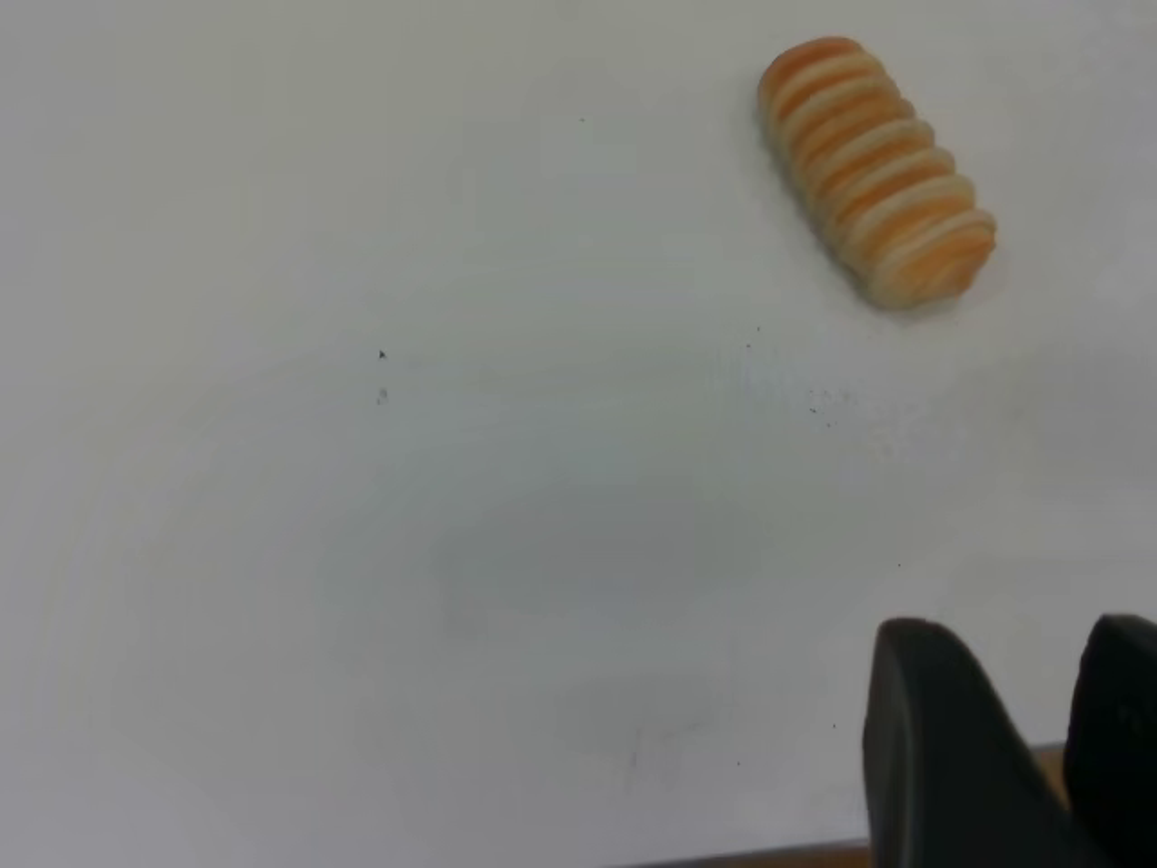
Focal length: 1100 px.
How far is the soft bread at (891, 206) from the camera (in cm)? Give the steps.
Real size: about 14.3 cm
Opposite edges: (780, 57), (959, 296)
Apparent size = sqrt((959 - 780)^2 + (296 - 57)^2) = 299 px
Distance from the camera = focal length * real size / apparent size = 1100 * 14.3 / 299 = 52.6 cm
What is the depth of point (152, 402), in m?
0.494
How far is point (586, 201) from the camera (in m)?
0.533
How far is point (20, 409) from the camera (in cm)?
49.6
